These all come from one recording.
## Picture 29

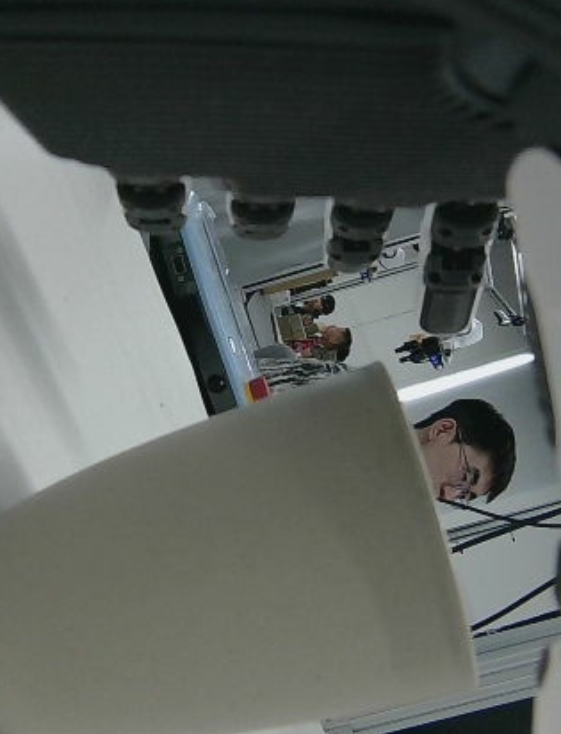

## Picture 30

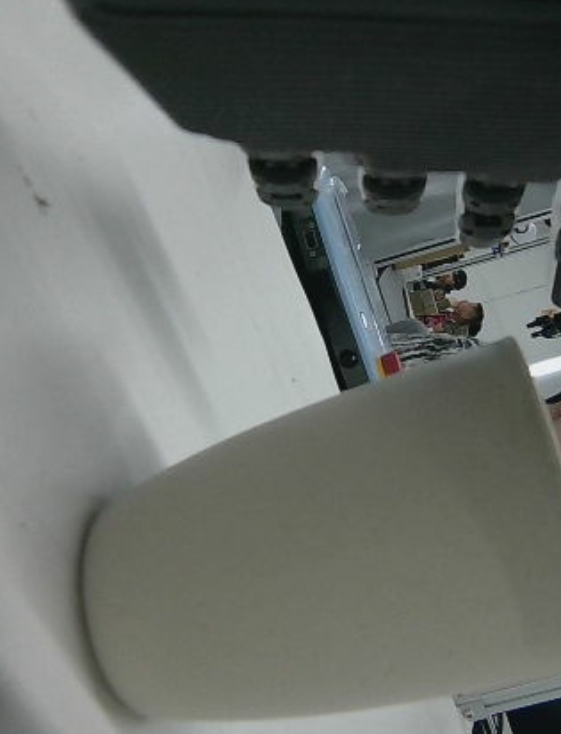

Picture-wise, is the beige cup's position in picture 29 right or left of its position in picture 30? left
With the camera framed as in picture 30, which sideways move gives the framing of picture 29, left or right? right
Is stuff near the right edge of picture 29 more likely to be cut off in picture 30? yes
